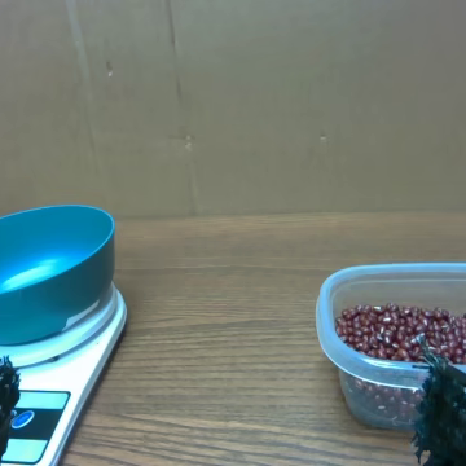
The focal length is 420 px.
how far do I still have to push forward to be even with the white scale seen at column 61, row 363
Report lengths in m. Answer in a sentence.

The remaining forward travel before the fingers are even with the white scale seen at column 61, row 363 is 0.194 m.

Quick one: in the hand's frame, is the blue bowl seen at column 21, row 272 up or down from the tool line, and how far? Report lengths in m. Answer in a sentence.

In the gripper frame, the vertical correction needed to align with the blue bowl seen at column 21, row 272 is 0.149 m down.

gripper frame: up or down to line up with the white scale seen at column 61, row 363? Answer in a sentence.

For pointing at the white scale seen at column 61, row 363, the required vertical shift in the gripper's own frame is down.

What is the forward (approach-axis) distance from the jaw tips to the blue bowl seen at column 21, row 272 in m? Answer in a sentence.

The approach-axis offset between the TCP and the blue bowl seen at column 21, row 272 is 0.306 m.

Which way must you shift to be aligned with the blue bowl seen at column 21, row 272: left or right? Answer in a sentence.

To grasp the blue bowl seen at column 21, row 272, the jaws have to slide left.

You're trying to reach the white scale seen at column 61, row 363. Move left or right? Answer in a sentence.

The lateral correction needed for the white scale seen at column 61, row 363 is to the left.

